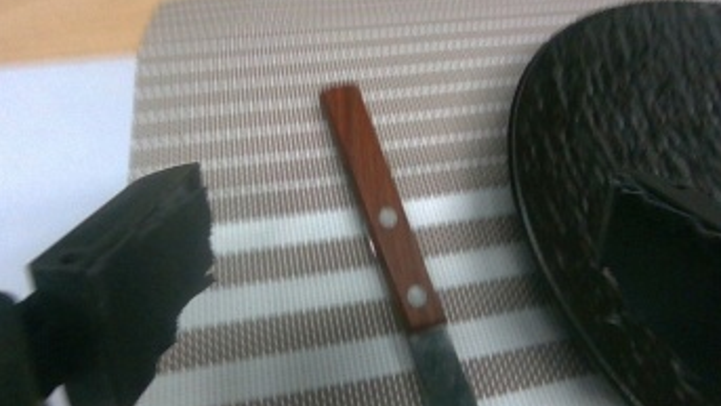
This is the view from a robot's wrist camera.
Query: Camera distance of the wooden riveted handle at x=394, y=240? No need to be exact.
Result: 15 cm
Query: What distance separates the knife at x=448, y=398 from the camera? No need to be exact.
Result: 13 cm
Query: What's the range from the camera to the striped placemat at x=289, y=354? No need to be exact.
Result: 14 cm
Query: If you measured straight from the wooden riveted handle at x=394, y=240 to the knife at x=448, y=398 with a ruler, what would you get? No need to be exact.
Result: 5 cm
